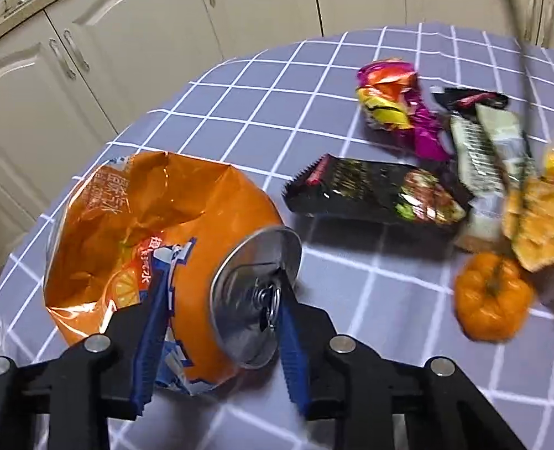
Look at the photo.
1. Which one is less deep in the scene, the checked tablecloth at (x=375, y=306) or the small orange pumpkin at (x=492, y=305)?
the small orange pumpkin
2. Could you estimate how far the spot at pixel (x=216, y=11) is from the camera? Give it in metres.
0.890 m
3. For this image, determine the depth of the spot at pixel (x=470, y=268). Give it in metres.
0.127 m
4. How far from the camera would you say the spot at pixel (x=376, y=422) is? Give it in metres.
0.059 m
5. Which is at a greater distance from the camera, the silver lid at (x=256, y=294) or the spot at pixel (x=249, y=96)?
the spot at pixel (x=249, y=96)
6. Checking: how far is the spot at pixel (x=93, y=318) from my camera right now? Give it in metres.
0.121 m
